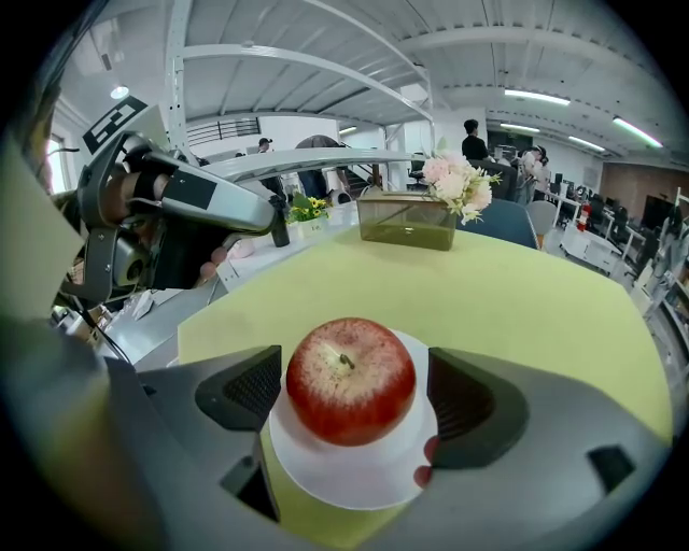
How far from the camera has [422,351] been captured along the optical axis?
143 millimetres

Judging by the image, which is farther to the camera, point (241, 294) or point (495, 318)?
point (241, 294)

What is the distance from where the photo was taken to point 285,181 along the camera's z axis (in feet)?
15.554

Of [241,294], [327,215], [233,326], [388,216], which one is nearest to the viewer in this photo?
[233,326]

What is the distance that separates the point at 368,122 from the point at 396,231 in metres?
1.773

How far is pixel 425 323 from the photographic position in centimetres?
18.1

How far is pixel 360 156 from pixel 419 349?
2.890ft

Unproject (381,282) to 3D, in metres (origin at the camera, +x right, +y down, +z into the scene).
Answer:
(0.053, 0.017, 0.257)

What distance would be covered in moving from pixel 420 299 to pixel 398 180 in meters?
2.129

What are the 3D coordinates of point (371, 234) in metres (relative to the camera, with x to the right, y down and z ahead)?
(0.055, -0.089, 0.379)

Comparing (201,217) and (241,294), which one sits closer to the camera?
(201,217)

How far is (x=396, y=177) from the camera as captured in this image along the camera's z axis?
1865mm

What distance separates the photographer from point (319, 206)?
0.703 metres

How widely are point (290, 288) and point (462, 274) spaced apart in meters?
0.295

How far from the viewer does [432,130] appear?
126.6cm

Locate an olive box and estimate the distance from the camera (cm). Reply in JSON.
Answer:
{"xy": [409, 222], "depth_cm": 31.8}

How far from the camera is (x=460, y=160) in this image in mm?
216

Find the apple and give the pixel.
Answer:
[350,378]

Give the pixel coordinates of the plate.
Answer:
(346, 481)

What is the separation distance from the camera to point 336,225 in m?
0.905
